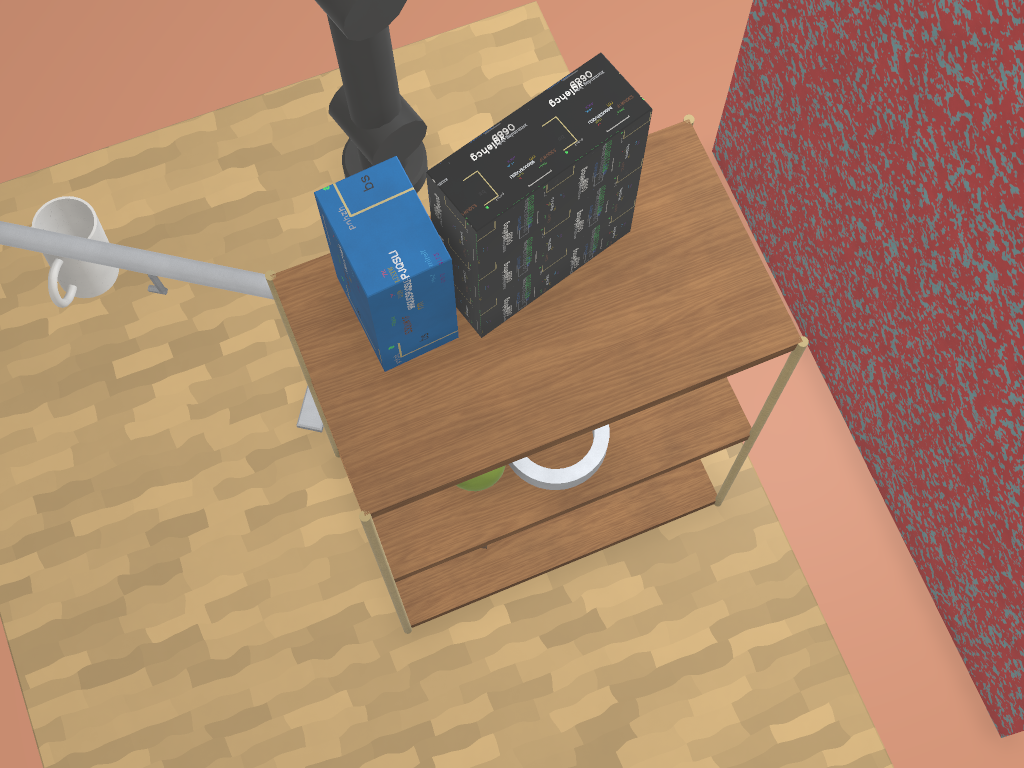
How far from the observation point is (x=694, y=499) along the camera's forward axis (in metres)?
1.700

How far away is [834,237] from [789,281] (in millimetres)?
270

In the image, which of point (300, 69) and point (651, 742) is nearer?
point (651, 742)

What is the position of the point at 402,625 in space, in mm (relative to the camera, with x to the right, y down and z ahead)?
(-120, 264, 1618)

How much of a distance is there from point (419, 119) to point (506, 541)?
495 millimetres

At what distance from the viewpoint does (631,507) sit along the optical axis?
169.7 cm

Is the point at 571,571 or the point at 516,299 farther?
the point at 571,571

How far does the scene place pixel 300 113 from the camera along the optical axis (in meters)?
1.880

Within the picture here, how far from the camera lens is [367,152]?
170.8 cm

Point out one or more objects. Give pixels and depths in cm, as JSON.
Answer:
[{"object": "box", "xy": [540, 191], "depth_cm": 104.1}]

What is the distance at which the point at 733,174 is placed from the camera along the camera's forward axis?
8.373 feet

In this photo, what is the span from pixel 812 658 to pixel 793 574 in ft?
0.316

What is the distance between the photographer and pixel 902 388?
85.16 inches

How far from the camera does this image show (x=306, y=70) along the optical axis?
2673mm

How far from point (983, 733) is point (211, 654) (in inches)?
49.74

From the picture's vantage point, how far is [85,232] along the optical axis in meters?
1.685

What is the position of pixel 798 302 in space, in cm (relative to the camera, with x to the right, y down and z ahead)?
(47.7, -13.6, 246.7)
